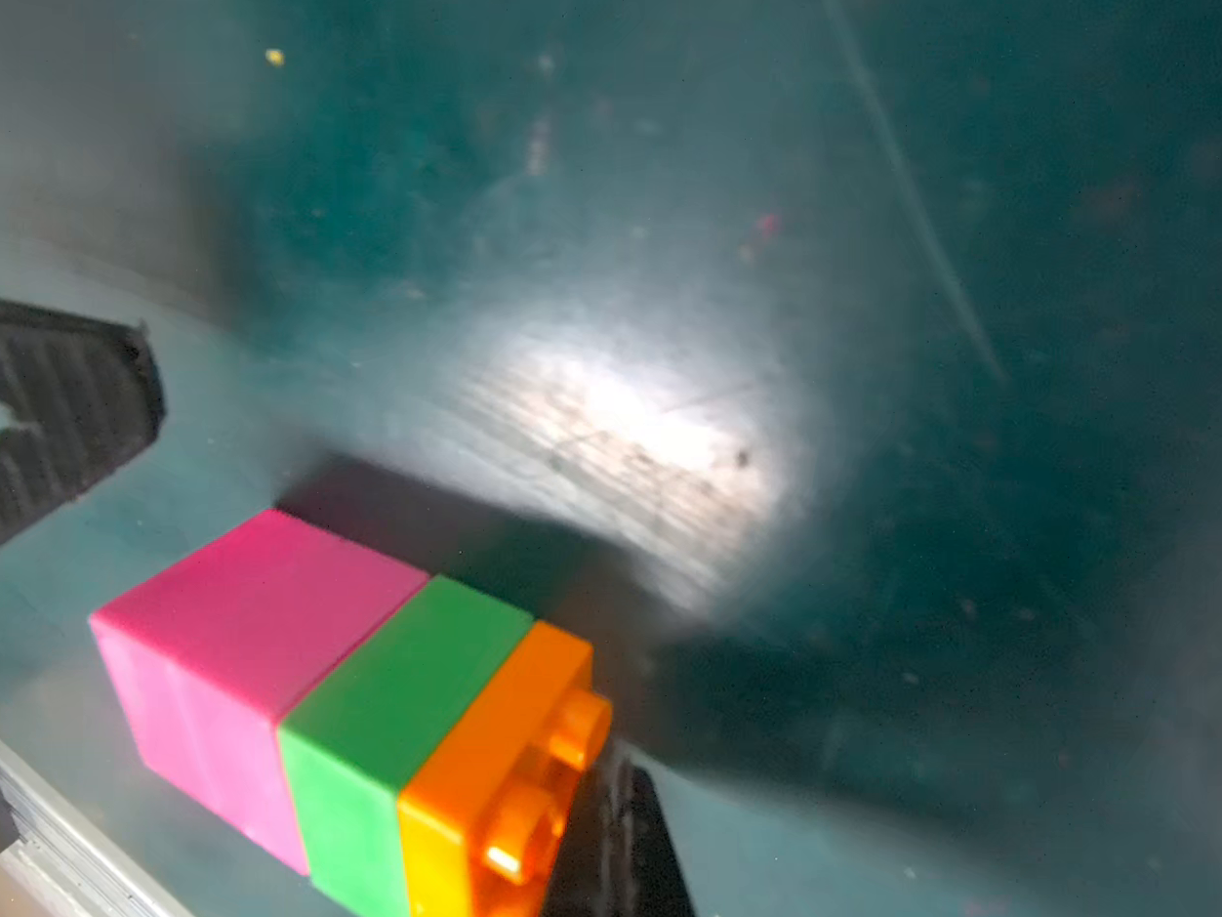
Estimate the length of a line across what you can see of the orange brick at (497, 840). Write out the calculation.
Physical size ≈ 2.0 cm
Edges: (399, 804), (553, 861)
Size in the image = sqrt((553 - 399)^2 + (861 - 804)^2) = 164 px
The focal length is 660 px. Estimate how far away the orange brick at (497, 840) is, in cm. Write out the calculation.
Distance from the camera = focal length * physical size / size in the image = 660 * 2.0 / 164 = 8.0 cm
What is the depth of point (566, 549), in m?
0.097
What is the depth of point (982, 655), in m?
0.075
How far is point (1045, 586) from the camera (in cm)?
6.9
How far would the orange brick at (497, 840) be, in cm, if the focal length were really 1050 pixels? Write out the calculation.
Distance from the camera = focal length * physical size / size in the image = 1050 * 2.0 / 164 = 12.8 cm
